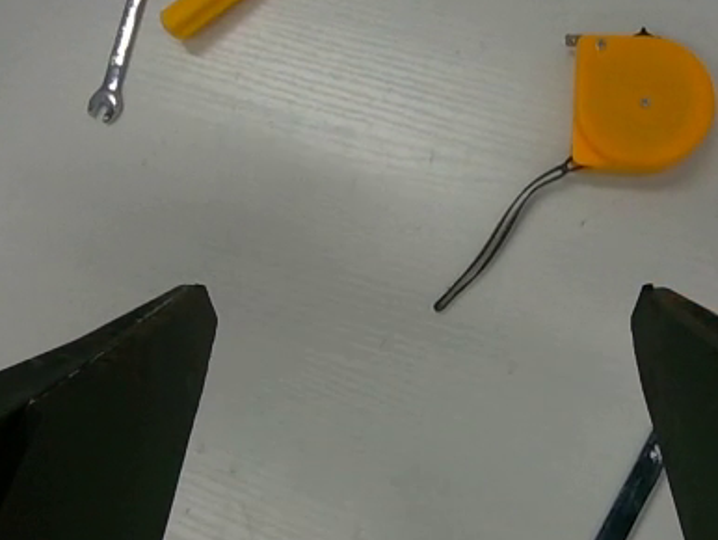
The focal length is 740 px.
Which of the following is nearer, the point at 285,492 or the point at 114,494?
the point at 114,494

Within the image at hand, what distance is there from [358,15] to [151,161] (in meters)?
0.119

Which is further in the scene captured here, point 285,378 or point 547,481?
point 285,378

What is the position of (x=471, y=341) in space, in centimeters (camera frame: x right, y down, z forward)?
(4.7, 3.0, 30.9)

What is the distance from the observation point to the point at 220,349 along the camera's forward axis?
0.335m

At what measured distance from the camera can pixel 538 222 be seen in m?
0.306

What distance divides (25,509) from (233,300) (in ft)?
0.817

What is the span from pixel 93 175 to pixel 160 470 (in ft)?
0.856

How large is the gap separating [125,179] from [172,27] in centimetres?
7.5

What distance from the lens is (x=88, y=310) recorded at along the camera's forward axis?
0.352 meters

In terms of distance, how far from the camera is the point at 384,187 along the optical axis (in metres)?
0.324

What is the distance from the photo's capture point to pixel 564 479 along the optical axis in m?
0.295

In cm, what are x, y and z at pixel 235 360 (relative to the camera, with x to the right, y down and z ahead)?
(-5.4, 3.9, 33.3)

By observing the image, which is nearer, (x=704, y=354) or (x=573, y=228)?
(x=704, y=354)

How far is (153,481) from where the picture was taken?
12.4 centimetres

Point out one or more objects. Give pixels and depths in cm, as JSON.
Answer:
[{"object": "orange tape measure", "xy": [642, 105], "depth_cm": 28.1}]

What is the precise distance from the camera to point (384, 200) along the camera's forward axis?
0.323 metres

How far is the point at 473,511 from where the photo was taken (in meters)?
0.303
